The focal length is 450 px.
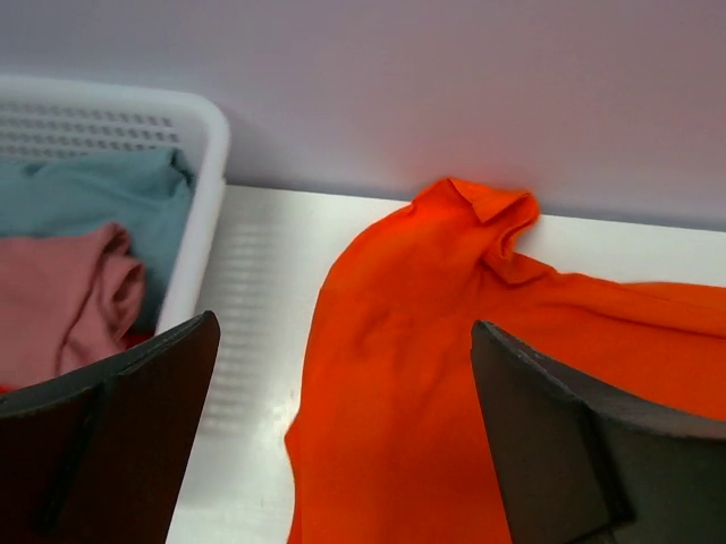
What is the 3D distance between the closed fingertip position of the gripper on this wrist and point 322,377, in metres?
0.178

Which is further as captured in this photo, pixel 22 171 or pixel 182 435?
pixel 22 171

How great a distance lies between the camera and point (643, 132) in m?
0.267

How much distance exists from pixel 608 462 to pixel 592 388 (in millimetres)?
26

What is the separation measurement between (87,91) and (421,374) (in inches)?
11.61

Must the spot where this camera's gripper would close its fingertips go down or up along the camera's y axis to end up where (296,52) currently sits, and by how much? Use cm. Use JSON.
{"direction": "up", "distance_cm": 14.0}

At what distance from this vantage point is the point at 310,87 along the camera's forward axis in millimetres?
268

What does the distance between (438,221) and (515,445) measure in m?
0.264

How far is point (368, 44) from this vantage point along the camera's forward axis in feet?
0.756

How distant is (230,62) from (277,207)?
0.140 meters

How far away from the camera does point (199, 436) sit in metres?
0.321

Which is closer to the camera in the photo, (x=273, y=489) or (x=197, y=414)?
(x=197, y=414)

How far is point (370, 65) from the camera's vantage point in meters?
0.244

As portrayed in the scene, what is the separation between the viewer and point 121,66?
27.0 cm

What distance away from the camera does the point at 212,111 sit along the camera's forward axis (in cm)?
28.3

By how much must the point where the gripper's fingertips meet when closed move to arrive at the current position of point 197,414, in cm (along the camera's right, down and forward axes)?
(-4.3, 2.4, -1.7)

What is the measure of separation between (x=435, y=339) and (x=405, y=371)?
0.033 meters

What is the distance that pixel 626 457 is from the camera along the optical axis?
2.42 inches

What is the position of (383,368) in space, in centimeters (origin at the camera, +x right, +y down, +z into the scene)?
(1.6, 6.8, 32.2)

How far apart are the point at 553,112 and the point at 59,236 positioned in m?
0.334

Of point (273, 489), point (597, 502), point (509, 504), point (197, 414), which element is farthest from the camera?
point (273, 489)

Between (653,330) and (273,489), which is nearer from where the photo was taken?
(273,489)

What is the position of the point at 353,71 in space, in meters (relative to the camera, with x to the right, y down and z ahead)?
(-0.004, -0.115, 0.250)

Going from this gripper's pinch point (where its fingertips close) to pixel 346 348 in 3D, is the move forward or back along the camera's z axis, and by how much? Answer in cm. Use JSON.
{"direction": "forward", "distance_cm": 17.5}

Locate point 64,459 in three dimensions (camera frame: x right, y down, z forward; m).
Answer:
(-0.050, 0.031, 0.074)

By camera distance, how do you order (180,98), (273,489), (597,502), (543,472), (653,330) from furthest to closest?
(653,330) > (273,489) > (180,98) > (543,472) > (597,502)

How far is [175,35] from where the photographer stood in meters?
0.242
